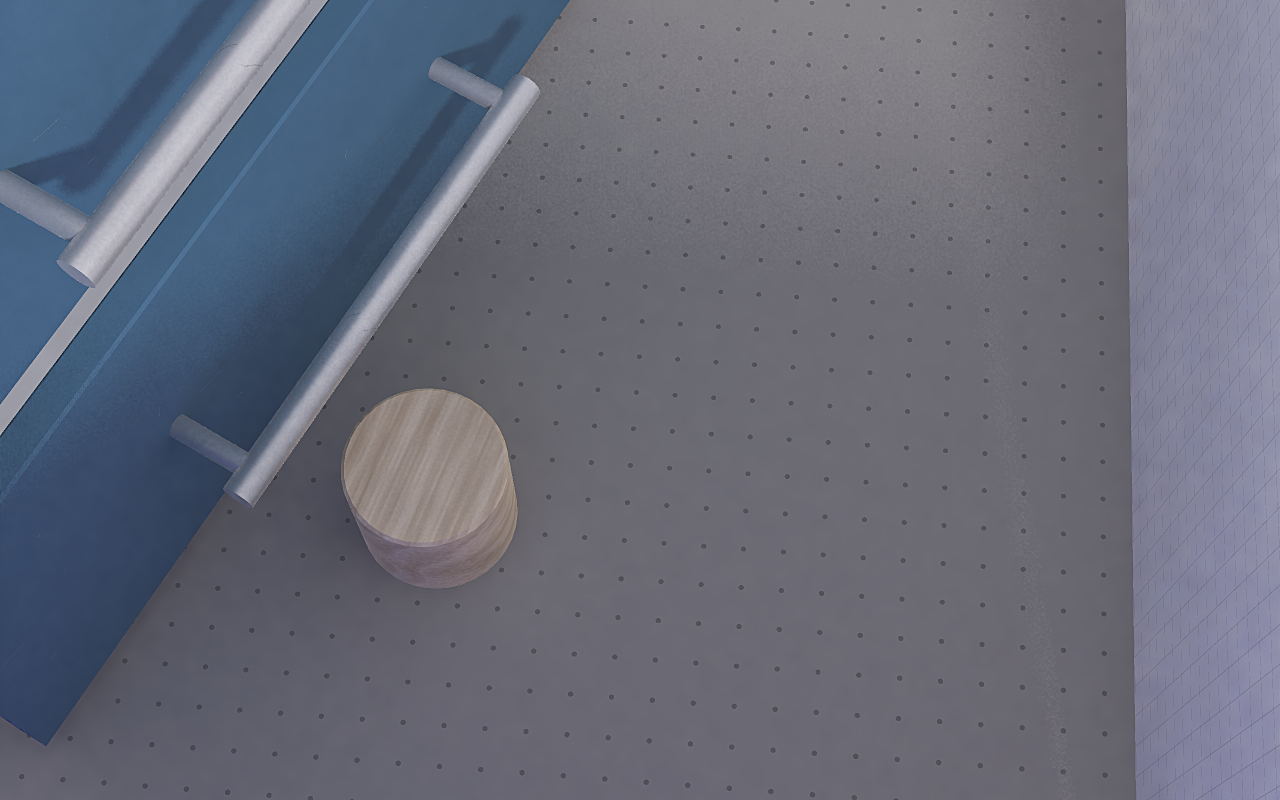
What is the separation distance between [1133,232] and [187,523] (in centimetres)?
35.3

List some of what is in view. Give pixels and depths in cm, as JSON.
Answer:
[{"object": "cylinder", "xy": [430, 487], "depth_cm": 64.8}]

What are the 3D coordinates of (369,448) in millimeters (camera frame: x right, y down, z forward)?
(-88, 16, 653)

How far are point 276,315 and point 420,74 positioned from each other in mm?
93

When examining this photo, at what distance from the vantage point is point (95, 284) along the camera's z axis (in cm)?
47.4

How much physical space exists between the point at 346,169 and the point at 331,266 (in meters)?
0.044

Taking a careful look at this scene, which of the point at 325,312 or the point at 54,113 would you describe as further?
the point at 325,312

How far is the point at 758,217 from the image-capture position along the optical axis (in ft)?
2.429

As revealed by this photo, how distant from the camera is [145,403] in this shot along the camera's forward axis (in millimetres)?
594

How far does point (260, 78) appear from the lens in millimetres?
748

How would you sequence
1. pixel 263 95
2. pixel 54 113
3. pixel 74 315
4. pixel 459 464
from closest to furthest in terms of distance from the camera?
pixel 54 113
pixel 263 95
pixel 459 464
pixel 74 315

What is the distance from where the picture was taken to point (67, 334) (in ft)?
2.332

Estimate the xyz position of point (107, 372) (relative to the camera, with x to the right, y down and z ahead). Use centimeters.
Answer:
(-14.9, -0.8, 56.1)

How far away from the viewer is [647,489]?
702 millimetres

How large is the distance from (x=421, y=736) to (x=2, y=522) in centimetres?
17.8

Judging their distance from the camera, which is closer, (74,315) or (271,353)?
(271,353)

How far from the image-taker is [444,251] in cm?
73.5

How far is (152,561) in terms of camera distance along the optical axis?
66.2 centimetres
